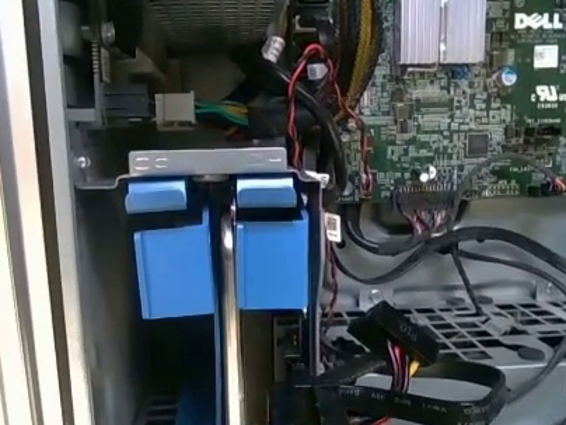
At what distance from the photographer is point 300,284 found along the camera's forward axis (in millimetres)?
163

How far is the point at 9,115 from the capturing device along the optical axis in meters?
0.294

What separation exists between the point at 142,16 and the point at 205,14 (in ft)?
0.120

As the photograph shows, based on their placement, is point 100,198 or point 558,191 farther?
point 558,191

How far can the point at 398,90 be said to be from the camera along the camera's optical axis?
0.297 meters

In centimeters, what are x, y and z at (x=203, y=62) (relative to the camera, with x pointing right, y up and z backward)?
(-4.1, 7.8, -29.0)

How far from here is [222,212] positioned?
167 mm

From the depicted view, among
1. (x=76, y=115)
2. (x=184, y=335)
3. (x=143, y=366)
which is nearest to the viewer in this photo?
(x=76, y=115)

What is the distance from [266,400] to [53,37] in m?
0.120

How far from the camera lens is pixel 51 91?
0.137 meters

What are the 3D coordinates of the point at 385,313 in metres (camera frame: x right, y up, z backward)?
(0.034, -0.033, -0.183)

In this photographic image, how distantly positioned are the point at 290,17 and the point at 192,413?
0.196m

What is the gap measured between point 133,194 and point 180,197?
0.041 ft

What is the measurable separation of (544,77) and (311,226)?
20.6 cm

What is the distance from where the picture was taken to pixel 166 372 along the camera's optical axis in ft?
0.934

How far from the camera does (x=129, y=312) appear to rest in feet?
0.724

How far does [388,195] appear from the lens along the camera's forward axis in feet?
0.995

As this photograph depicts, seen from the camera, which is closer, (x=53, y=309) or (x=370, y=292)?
(x=53, y=309)

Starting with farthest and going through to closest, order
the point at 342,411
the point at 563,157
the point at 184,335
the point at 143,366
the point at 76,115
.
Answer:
the point at 563,157, the point at 184,335, the point at 143,366, the point at 76,115, the point at 342,411

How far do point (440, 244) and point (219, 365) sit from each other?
0.170m

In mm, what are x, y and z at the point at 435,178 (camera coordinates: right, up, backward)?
(82, 18, -305)

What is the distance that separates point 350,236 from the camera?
307 millimetres

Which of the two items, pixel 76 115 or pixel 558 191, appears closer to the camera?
pixel 76 115
